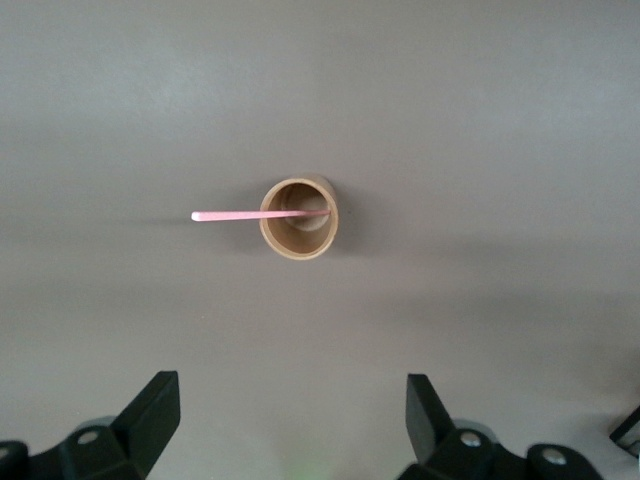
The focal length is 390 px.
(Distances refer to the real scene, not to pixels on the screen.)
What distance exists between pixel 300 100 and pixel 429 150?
0.571ft

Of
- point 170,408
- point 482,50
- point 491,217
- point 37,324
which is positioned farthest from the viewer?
point 37,324

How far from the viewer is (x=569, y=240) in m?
0.513

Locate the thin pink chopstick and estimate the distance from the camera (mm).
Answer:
[241, 215], 362 mm

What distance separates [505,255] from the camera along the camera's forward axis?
0.521 m

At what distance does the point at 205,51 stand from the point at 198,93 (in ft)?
0.164

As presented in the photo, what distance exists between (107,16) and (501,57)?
47.8 cm

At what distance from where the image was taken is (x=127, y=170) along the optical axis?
0.508 m

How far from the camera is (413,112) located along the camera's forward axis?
48.0cm

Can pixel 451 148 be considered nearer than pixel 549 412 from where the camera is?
Yes

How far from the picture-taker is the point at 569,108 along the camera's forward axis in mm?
473

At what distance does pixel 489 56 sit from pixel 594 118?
154 mm

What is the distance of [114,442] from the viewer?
0.354 feet

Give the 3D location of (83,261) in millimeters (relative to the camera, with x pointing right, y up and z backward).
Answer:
(-336, -28, -540)

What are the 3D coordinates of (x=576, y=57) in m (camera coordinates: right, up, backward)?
(0.304, 0.221, -0.459)

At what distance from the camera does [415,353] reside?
0.559 m

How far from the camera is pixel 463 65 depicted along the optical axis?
465 millimetres

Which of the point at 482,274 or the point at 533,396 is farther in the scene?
the point at 533,396

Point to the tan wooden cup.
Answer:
(298, 222)
